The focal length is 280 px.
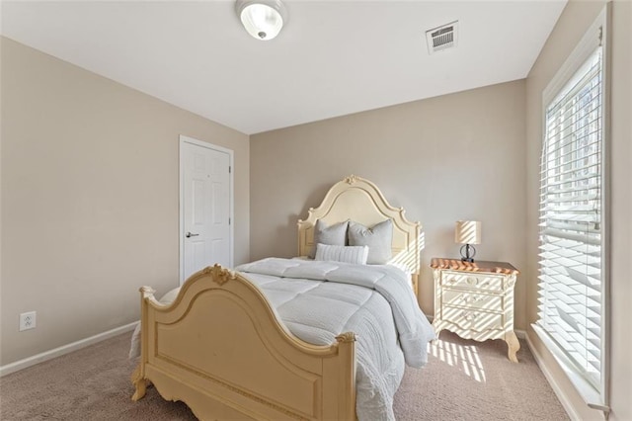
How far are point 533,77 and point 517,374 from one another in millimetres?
2394

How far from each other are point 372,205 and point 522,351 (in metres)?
1.85

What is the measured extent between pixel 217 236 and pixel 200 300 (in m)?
2.37

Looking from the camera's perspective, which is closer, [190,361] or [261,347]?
[261,347]

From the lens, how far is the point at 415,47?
7.01 feet

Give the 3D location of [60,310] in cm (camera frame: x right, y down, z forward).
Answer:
(-209, 82, 230)

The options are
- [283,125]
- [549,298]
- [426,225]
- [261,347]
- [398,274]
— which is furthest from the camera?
[283,125]

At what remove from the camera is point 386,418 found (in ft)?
3.56

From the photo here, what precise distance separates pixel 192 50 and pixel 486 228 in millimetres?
3062

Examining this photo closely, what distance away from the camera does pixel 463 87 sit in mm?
2811

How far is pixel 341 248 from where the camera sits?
282 cm

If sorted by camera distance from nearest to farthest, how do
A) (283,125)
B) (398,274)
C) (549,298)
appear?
(549,298) < (398,274) < (283,125)

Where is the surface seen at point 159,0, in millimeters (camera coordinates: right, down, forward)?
(-937, -1256, 1679)

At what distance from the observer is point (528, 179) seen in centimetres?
255

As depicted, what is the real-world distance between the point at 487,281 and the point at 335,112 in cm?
239

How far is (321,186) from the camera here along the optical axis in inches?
143

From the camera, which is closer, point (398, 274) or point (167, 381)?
point (167, 381)

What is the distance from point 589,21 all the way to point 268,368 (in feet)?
7.67

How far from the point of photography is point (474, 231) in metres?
2.54

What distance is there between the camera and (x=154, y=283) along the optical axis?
2979 millimetres

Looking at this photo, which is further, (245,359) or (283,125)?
(283,125)

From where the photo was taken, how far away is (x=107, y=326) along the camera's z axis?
260cm

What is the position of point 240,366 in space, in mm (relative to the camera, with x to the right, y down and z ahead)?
(-366, 753, 1357)
